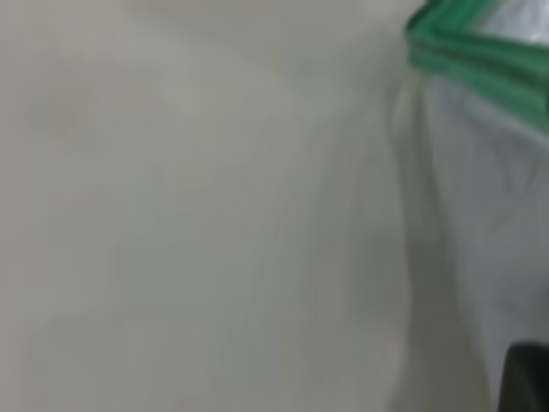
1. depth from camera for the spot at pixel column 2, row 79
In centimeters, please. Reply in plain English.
The estimated depth of the spot at pixel column 2, row 79 from the camera is 26.6 cm.
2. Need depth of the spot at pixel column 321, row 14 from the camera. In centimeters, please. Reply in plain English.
From where the picture was taken, the spot at pixel column 321, row 14 is about 27.5 cm away.
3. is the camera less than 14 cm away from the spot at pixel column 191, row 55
No
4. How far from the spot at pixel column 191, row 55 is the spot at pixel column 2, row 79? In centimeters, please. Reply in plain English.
The real-world distance between the spot at pixel column 2, row 79 and the spot at pixel column 191, row 55 is approximately 6.7 cm.
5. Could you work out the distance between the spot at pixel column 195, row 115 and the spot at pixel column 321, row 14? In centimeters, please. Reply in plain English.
The spot at pixel column 195, row 115 and the spot at pixel column 321, row 14 sit about 6.1 cm from each other.
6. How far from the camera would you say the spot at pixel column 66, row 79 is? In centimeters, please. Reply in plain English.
From the lens, the spot at pixel column 66, row 79 is about 26.5 cm away.
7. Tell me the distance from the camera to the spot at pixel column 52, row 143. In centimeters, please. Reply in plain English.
The distance between the lens and the spot at pixel column 52, row 143 is 25.7 cm.
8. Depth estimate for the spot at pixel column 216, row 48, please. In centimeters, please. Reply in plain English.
Measured from the camera, the spot at pixel column 216, row 48 is 26.8 cm away.
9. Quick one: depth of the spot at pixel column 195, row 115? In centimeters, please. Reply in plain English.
The spot at pixel column 195, row 115 is at a depth of 26.0 cm.
